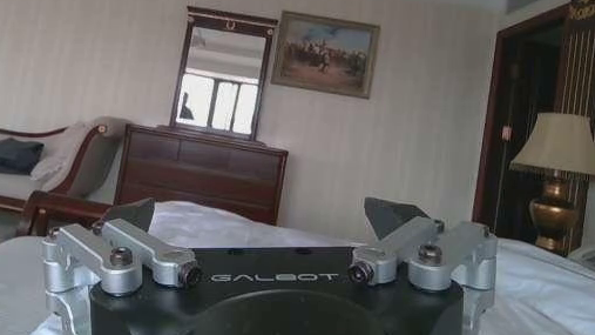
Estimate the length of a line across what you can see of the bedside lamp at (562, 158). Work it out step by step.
Physical span ~ 58.2 cm
Edges: (531, 218), (585, 117)
Span in the image = sqrt((585 - 531)**2 + (218 - 117)**2) = 115 px
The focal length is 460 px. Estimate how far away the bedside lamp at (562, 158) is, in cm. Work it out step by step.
Depth = focal length * physical span / span in the image = 460 * 58.2 / 115 = 232.8 cm
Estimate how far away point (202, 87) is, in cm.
373.4
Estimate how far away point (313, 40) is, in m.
3.772
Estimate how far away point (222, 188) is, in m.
3.237
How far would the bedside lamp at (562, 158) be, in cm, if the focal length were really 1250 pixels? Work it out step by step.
Depth = focal length * physical span / span in the image = 1250 * 58.2 / 115 = 632.6 cm
